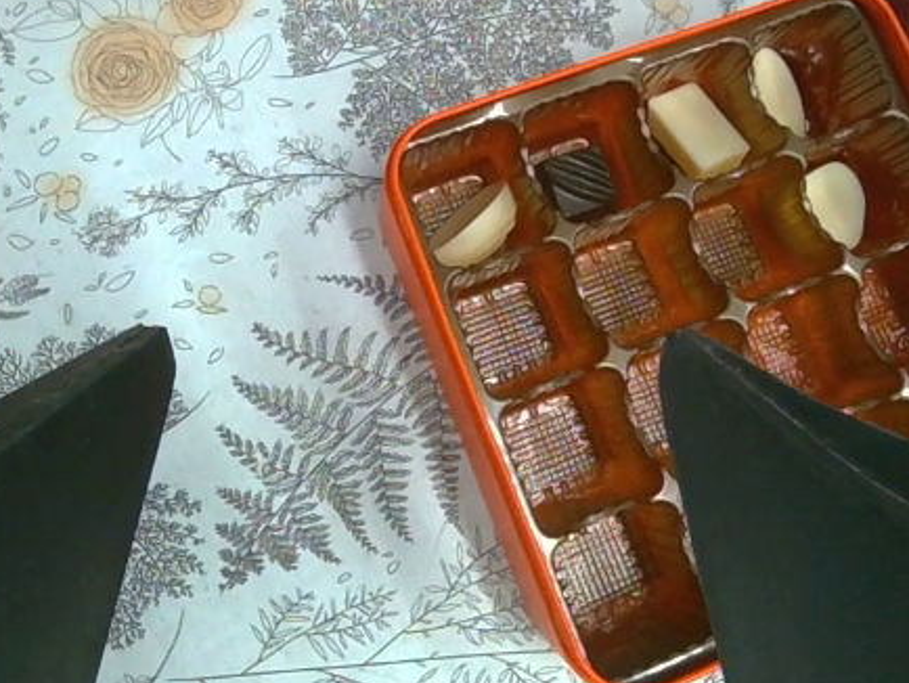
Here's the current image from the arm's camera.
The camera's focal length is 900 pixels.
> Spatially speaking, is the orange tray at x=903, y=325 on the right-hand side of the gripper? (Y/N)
Y
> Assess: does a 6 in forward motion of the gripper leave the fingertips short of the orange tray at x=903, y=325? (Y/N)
N
